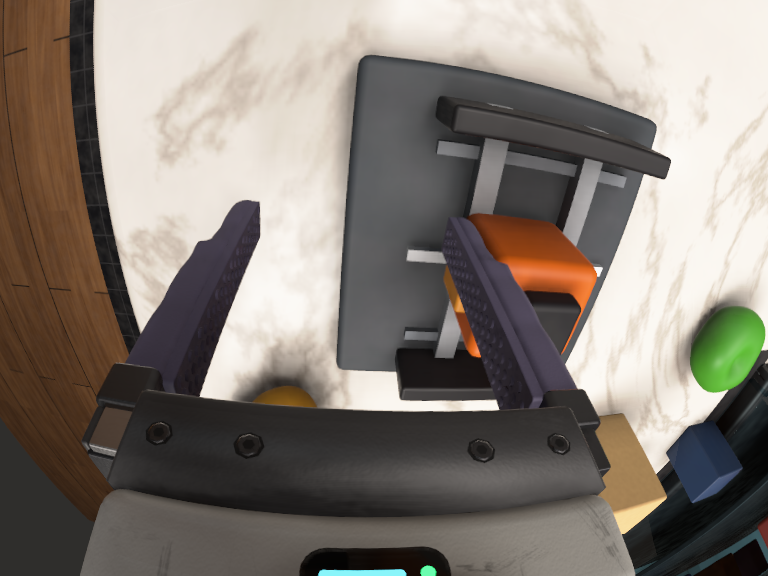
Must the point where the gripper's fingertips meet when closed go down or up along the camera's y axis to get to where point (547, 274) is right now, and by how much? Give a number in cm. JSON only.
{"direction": "down", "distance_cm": 2.2}

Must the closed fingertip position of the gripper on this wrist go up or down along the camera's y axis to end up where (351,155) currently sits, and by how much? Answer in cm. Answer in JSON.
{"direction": "up", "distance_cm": 3.3}

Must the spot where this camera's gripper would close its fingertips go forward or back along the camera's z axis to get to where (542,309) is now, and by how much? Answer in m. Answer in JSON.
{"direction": "back", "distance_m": 0.030}

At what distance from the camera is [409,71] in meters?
0.148

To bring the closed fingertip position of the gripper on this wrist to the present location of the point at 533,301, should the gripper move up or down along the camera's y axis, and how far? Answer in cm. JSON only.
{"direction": "down", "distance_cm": 3.2}

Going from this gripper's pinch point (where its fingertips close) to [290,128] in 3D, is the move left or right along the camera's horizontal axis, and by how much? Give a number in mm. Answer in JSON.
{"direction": "left", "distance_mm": 33}

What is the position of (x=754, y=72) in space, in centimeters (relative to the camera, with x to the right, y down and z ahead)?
(25.4, -14.8, 15.4)

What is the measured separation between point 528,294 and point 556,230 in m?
0.051

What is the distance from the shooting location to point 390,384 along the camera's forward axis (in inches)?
11.00

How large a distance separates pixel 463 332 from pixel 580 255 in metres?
0.061

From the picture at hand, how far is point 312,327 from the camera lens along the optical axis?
24.6 cm

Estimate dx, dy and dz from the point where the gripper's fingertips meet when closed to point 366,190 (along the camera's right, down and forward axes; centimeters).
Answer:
(0.5, -1.8, 1.2)

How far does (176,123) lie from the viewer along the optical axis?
0.556 feet

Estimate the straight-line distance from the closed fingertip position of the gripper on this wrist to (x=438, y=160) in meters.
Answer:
0.049

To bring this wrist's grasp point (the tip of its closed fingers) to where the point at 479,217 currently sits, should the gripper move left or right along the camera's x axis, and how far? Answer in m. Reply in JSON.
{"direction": "right", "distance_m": 0.056}

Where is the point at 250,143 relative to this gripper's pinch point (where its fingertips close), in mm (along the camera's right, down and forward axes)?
(-54, -45, 14)

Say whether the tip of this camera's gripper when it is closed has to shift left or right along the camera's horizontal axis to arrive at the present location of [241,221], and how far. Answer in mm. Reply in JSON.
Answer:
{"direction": "left", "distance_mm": 40}

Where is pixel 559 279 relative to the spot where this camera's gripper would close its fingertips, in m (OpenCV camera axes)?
(0.081, 0.023, -0.022)

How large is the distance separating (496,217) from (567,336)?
6.4cm

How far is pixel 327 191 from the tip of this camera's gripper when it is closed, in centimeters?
4.3
